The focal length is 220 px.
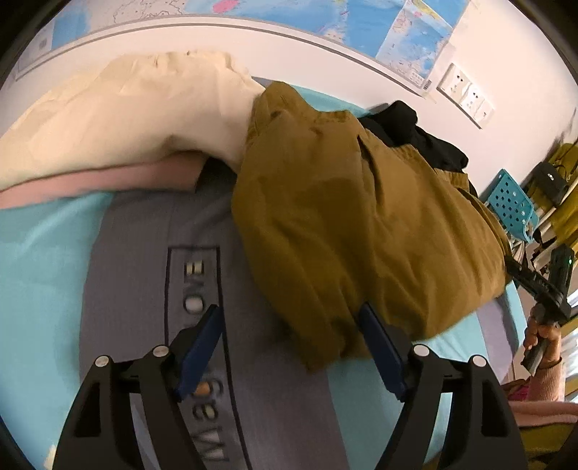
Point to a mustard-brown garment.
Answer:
(343, 216)

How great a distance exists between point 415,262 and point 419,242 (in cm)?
2.5

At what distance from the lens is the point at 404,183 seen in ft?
0.688

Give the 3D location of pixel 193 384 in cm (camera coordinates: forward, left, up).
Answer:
(6.8, 3.8, -5.3)

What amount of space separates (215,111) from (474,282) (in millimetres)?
288

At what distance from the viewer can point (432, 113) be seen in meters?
0.369

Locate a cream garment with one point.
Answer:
[126, 108]

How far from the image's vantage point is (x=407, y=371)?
0.063 m

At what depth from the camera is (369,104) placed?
0.349 meters

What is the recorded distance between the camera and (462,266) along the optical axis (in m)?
0.166

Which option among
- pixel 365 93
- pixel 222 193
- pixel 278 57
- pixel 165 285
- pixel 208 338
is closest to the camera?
pixel 208 338

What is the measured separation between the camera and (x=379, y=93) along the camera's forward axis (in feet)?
1.073

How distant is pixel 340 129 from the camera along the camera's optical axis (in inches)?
7.46

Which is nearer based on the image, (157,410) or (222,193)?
(157,410)

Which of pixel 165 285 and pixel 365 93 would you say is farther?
pixel 365 93

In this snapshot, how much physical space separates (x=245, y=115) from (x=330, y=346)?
0.638 feet

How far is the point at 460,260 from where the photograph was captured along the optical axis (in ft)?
0.559

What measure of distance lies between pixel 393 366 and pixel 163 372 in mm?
84

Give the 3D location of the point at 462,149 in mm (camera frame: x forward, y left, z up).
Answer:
(474, -523, 298)
